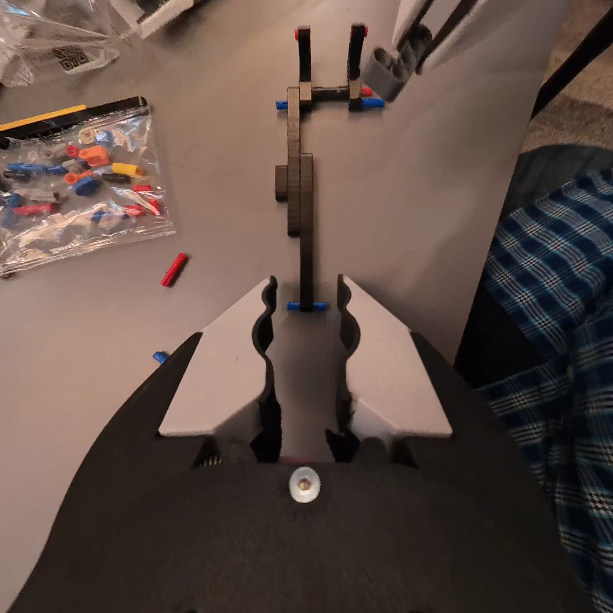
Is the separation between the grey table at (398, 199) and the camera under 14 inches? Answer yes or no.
yes
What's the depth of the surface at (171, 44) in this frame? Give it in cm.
Roughly 18.5 centimetres from the viewpoint.
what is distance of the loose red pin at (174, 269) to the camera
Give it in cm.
Roughly 16.0 centimetres.
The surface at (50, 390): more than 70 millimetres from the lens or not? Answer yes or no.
yes
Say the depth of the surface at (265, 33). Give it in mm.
Looks like 185 millimetres.
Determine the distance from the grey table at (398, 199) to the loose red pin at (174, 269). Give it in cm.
I get 15.0 centimetres.
